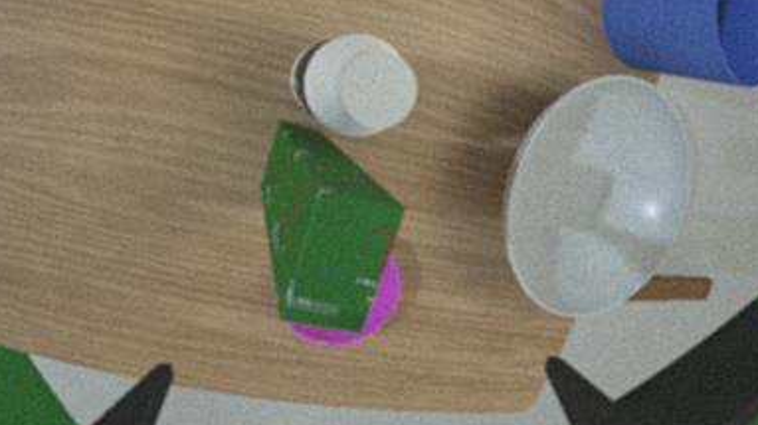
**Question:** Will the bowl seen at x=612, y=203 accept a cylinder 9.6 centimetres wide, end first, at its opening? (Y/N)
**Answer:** Y

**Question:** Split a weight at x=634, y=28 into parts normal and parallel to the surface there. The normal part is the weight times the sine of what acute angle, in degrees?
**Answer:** 2°

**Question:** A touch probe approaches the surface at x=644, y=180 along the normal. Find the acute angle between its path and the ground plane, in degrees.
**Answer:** 42°

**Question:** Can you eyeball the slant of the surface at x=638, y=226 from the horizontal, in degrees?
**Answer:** 51°

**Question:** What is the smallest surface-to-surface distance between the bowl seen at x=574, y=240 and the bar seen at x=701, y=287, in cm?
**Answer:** 5.2 centimetres

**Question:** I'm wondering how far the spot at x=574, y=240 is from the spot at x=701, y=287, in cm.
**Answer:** 20.9 centimetres

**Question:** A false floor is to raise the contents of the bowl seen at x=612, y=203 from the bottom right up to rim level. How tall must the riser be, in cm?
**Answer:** 5.4 centimetres

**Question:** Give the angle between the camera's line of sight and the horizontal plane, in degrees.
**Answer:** 66°

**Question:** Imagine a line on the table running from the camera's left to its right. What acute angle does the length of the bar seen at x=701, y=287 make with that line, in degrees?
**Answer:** 11°

